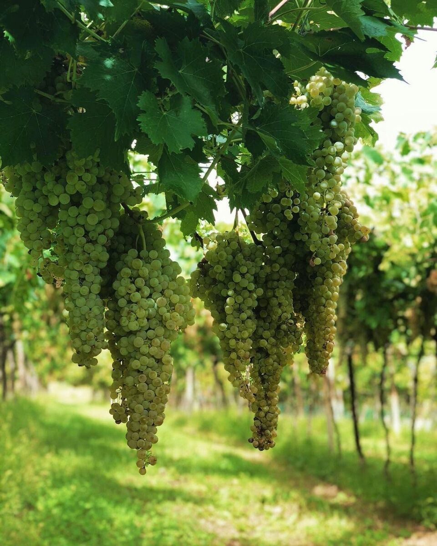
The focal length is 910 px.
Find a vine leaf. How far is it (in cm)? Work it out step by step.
Position in the image: (350, 53)
Endpoints: (300, 40), (401, 76)
Size in pixels = √((401 − 300)² + (76 − 40)²) = 107 px
Actual size ≈ 12.0 cm
Distance from the camera = focal length × actual size ÷ size in pixels = 910 × 12.0 ÷ 107 = 102.1 cm
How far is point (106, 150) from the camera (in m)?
0.989
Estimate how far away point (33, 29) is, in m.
0.915
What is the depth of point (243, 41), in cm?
97.5
